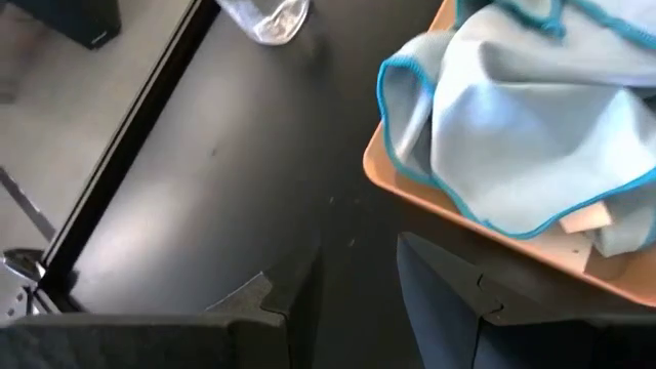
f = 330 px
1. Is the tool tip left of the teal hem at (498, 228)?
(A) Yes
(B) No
(A)
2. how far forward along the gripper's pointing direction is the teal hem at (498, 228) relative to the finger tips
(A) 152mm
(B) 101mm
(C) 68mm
(C)
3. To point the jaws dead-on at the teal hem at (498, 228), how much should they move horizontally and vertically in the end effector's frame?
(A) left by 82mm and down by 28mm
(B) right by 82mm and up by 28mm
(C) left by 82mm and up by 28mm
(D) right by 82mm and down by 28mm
(D)
